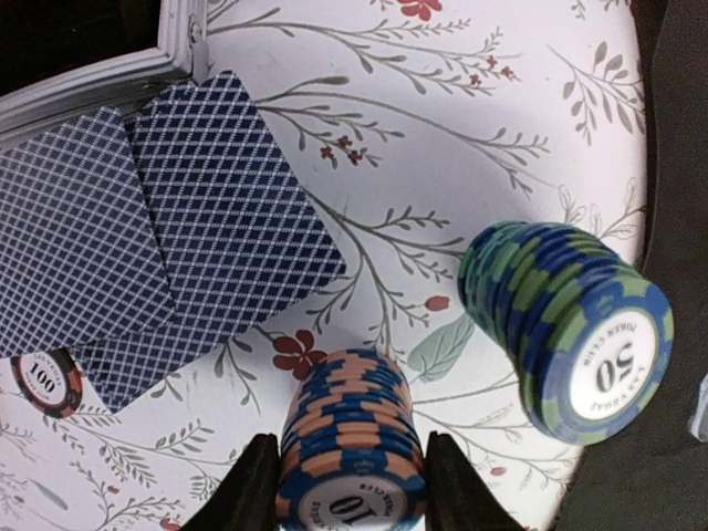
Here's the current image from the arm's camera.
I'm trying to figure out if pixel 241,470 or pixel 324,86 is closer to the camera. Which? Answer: Going with pixel 241,470.
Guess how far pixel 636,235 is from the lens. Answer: That's 12.6 centimeters.
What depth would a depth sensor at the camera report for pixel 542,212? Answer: Roughly 12.1 centimeters from the viewpoint.
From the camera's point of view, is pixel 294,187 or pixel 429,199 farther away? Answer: That would be pixel 429,199.
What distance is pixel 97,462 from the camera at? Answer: 12.5 centimeters.
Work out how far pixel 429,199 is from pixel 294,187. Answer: About 4.7 centimeters, straight-line.
